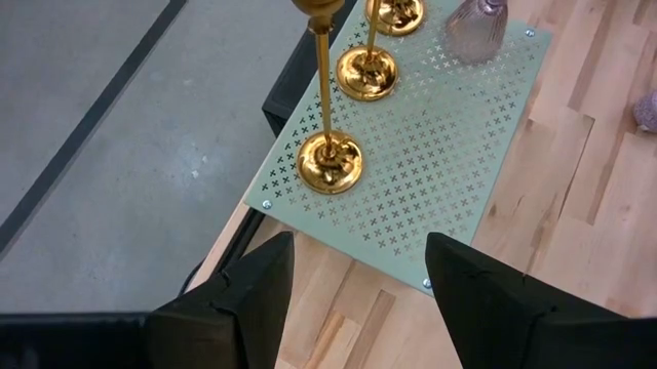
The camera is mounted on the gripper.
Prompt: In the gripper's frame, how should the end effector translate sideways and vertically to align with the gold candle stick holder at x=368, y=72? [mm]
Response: Move 27 mm right and 51 mm up.

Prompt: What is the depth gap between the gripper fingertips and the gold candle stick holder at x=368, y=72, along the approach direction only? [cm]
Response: 27.3 cm from the fingertips.

